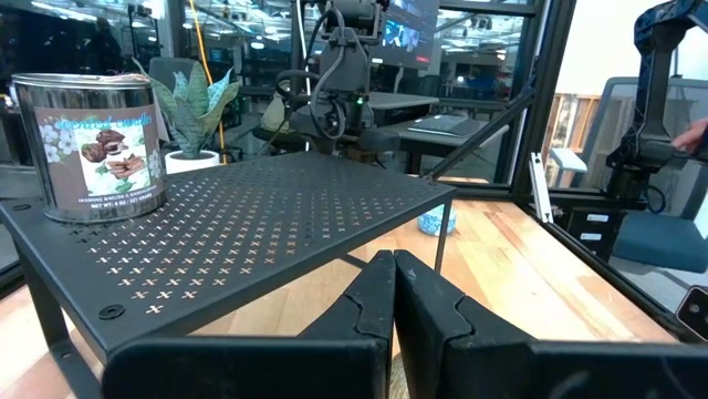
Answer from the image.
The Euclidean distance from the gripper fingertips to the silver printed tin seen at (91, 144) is 8.5 inches.
